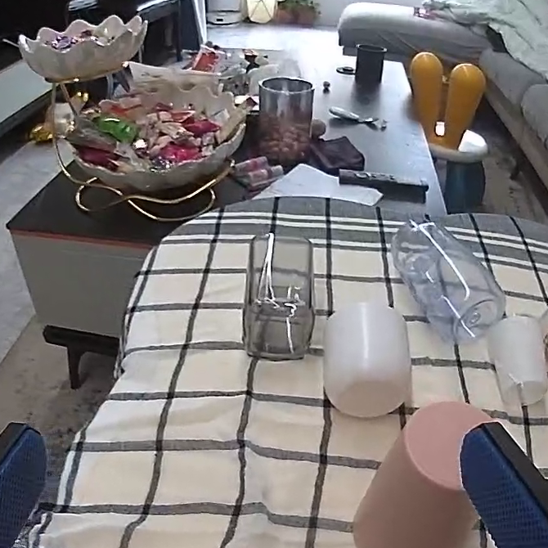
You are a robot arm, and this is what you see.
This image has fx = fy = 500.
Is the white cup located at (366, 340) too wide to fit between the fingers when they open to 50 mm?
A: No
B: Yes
B: Yes
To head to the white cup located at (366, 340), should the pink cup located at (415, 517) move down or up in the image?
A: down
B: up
B: up
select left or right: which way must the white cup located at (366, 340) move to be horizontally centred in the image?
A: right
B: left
B: left
